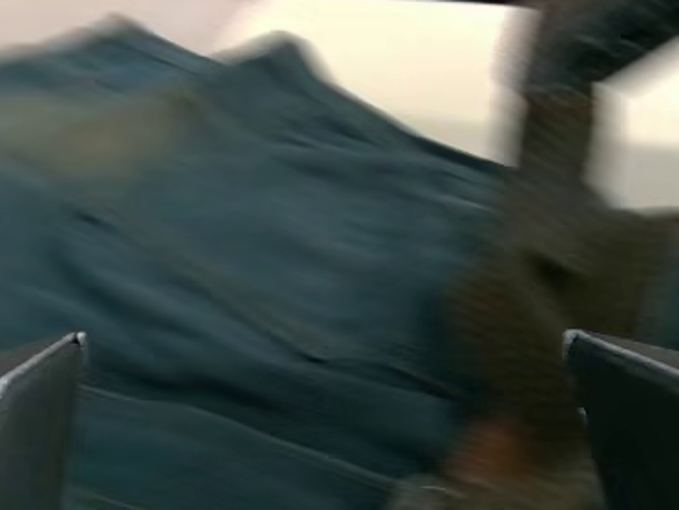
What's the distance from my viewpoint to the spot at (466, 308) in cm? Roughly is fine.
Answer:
22 centimetres.
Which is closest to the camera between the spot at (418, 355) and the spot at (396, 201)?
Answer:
The spot at (418, 355), I think.
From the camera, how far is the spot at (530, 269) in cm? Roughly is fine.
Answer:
It's roughly 22 centimetres from the lens.
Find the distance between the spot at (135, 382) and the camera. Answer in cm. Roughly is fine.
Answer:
I'd estimate 22 centimetres.
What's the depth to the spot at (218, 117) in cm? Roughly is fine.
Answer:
39 centimetres from the camera.
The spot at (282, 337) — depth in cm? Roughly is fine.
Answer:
25 centimetres, roughly.
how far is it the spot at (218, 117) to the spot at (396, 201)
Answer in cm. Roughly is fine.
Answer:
~11 centimetres
